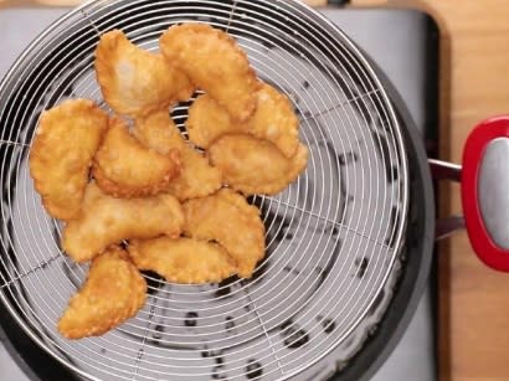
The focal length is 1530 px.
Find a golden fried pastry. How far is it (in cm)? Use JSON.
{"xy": [66, 154], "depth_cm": 88.4}
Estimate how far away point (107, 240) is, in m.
0.906
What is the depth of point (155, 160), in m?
0.893
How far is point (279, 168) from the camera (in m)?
0.903
